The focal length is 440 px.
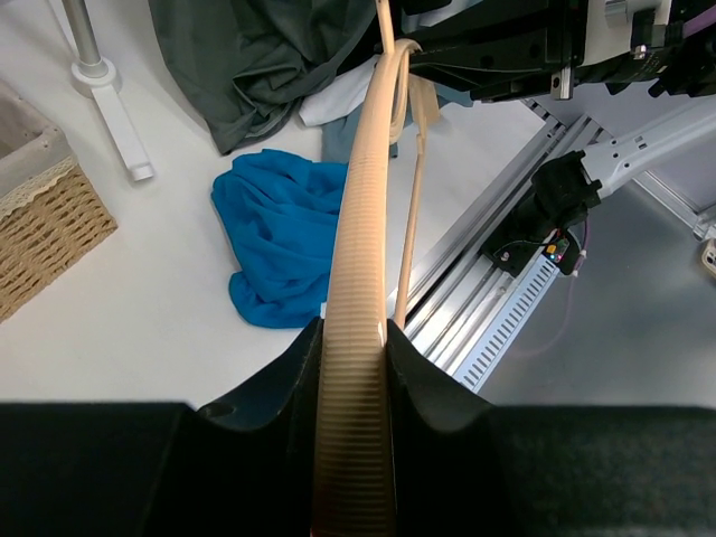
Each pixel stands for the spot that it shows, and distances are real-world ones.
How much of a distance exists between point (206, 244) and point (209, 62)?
0.906 ft

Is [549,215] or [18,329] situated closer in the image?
[18,329]

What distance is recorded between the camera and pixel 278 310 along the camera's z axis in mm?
536

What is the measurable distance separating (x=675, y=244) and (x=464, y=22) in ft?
2.298

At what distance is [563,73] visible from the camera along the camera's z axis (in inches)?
10.14

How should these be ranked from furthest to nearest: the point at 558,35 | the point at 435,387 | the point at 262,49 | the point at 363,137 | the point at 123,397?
the point at 262,49
the point at 123,397
the point at 558,35
the point at 363,137
the point at 435,387

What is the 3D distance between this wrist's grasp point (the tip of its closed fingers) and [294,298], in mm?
395

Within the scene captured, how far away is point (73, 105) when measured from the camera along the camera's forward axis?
0.593 metres

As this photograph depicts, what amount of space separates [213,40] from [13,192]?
0.377m

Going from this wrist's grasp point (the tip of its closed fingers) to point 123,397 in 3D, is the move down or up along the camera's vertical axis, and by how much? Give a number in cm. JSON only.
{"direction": "down", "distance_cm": 11.9}

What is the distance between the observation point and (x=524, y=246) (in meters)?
0.665

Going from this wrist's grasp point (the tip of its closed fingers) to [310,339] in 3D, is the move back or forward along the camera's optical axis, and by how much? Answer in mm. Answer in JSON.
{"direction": "back", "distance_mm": 29}

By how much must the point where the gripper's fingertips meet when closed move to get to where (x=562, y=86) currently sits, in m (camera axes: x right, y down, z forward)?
(0.123, -0.131, 0.110)

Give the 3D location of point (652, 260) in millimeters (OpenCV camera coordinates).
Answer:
(500, -21, 737)

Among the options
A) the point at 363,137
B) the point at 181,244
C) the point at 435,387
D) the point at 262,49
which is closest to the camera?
the point at 435,387

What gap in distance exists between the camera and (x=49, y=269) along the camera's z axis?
0.488m

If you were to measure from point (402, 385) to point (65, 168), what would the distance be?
448mm

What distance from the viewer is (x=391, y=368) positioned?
0.103 m

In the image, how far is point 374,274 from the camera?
12.6cm

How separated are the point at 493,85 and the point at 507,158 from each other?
47.0 centimetres

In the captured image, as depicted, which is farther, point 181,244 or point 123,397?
point 181,244

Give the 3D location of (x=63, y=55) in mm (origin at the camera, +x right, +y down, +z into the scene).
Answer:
(-424, -311, 617)

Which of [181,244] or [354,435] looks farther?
[181,244]

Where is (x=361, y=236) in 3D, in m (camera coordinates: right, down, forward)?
(0.001, -0.011, 0.133)

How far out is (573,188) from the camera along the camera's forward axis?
561 mm

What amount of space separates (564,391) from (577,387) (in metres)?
0.023

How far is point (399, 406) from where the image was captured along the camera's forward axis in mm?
91
